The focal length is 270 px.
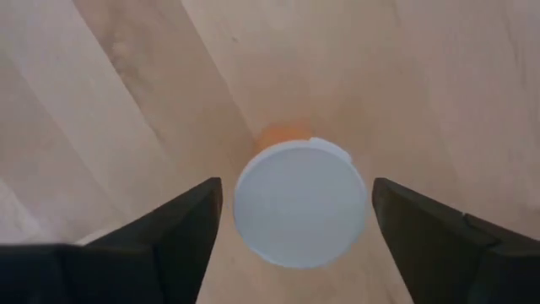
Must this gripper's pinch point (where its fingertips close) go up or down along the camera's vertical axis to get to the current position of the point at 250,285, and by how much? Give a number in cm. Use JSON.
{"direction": "down", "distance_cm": 6.5}

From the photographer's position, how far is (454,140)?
0.15 metres

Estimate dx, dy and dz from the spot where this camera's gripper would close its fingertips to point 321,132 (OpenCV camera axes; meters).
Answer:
(0.017, -0.029, 0.040)

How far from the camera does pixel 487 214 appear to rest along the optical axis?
0.16 meters

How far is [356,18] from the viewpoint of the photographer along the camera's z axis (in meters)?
0.14

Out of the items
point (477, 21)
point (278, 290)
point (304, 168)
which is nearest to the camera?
point (304, 168)

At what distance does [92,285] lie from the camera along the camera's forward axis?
0.05 m

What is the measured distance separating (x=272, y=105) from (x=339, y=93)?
1.41 inches

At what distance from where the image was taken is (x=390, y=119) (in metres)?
0.15

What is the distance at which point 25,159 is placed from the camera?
15.2cm

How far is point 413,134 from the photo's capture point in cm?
14.9

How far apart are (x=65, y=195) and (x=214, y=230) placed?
0.11 meters

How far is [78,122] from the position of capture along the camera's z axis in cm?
14.8

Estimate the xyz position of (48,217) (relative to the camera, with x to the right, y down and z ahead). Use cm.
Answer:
(-13.1, 3.8, 16.0)

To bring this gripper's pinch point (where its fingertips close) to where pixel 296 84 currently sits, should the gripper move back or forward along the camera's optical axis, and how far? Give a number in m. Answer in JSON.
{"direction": "forward", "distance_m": 0.034}

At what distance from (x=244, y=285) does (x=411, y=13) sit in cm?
17.9

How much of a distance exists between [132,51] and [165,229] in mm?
108

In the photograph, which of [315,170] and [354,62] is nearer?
[315,170]

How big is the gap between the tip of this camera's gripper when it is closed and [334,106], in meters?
0.06

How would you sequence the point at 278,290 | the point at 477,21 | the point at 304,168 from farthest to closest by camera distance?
the point at 278,290 > the point at 477,21 > the point at 304,168

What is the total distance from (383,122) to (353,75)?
0.03 m

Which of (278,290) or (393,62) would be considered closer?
(393,62)

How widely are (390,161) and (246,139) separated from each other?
0.08 m

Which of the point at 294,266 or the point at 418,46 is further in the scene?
the point at 418,46

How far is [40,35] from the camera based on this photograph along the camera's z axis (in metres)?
0.14

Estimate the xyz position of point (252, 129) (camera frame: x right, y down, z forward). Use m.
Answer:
(-0.010, -0.012, 0.148)

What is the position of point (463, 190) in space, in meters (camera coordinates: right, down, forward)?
(0.111, 0.022, 0.156)
